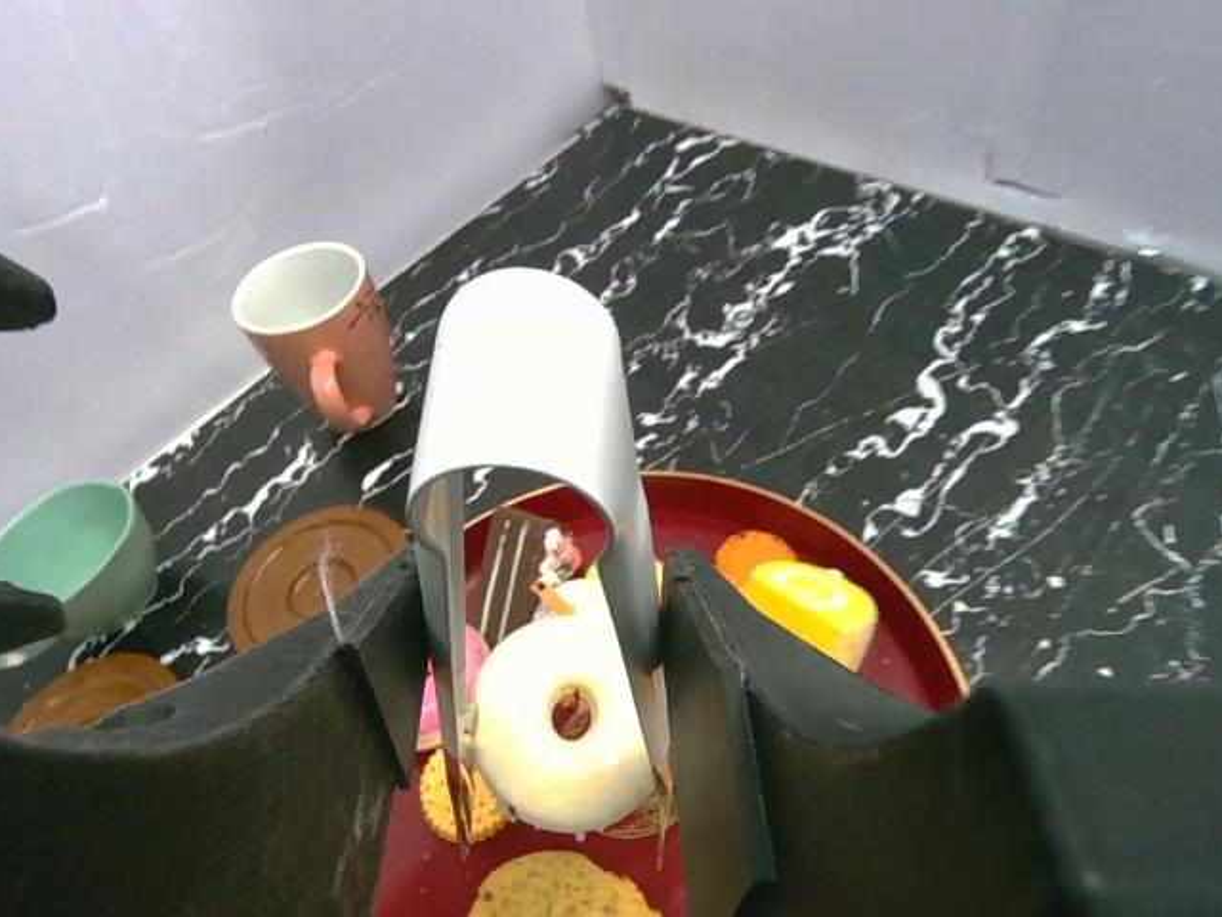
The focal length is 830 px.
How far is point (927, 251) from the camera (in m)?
0.572
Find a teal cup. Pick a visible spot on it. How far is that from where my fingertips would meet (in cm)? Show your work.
Where the fingertips would meet: at (545, 565), depth ~ 14.9 cm
Teal cup: at (73, 553), depth ~ 48.2 cm
Forward = object depth - fingertip depth = 48.2 - 14.9 = 33.3 cm
Right of the fingertips ~ -29.5 cm
Down from the fingertips ~ 3.3 cm
Distance = sqrt(forward**2 + right**2 + down**2) = sqrt(33.3**2 + (-29.5)**2 + 3.3**2) = 44.6 cm
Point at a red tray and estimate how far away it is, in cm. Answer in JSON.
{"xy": [703, 507], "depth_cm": 45.4}
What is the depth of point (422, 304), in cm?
62.7
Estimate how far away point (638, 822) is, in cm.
36.3
